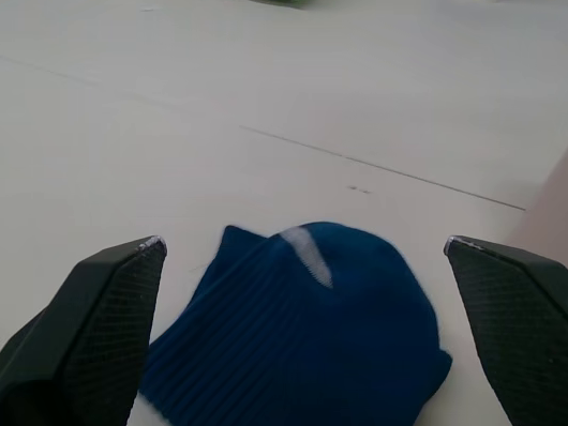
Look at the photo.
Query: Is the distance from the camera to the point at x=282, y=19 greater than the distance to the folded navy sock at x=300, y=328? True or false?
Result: True.
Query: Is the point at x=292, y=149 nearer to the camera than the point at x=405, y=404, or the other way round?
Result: The point at x=405, y=404.
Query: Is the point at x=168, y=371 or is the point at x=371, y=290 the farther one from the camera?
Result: The point at x=371, y=290.
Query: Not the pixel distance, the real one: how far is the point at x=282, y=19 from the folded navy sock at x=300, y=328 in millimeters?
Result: 283 mm.
